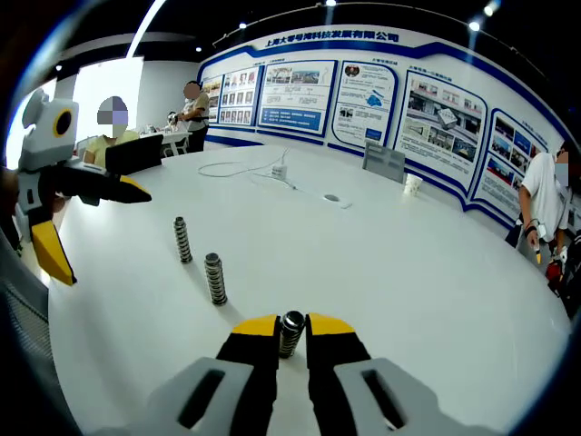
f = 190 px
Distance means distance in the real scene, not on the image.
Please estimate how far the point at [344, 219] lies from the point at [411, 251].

149 mm.

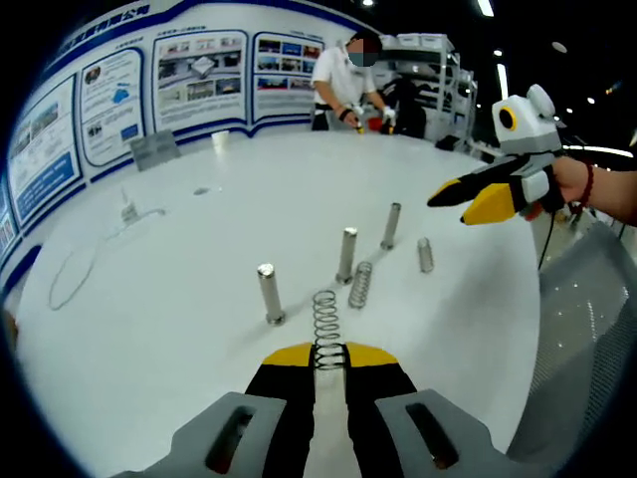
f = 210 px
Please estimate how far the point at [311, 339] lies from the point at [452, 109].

2991 mm.

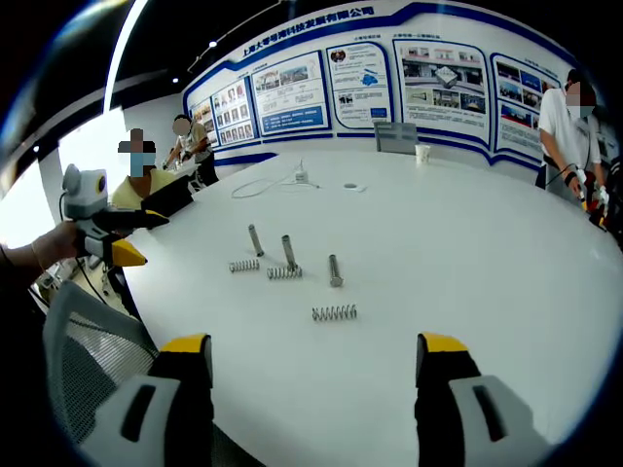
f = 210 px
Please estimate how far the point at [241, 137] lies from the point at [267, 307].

3499 mm.

